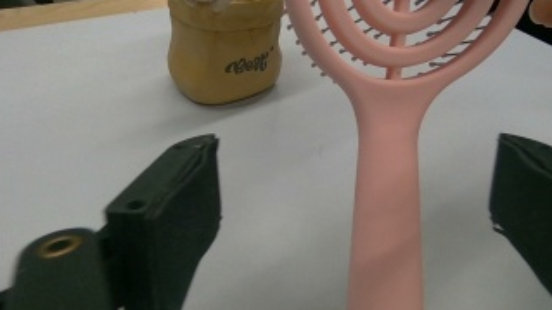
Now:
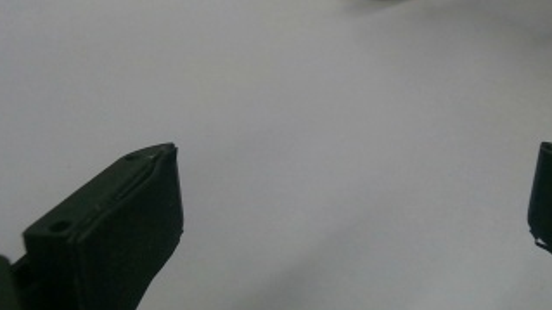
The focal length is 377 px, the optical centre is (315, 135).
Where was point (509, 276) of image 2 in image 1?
out of view
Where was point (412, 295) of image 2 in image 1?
out of view
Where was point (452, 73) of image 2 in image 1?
[249, 232]
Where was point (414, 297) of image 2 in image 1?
out of view
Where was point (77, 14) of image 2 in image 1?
out of view
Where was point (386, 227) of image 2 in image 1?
out of view
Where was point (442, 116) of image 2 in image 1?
out of view
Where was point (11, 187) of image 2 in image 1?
out of view
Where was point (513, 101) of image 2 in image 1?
[313, 281]
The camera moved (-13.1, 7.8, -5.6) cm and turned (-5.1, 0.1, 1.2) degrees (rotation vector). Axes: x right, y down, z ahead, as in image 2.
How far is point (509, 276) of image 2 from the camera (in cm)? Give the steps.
Match in image 1: out of view, so can't triangulate
Depth: about 16.1 cm
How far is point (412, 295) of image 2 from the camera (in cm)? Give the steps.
Match in image 1: out of view, so can't triangulate
Depth: about 15.1 cm
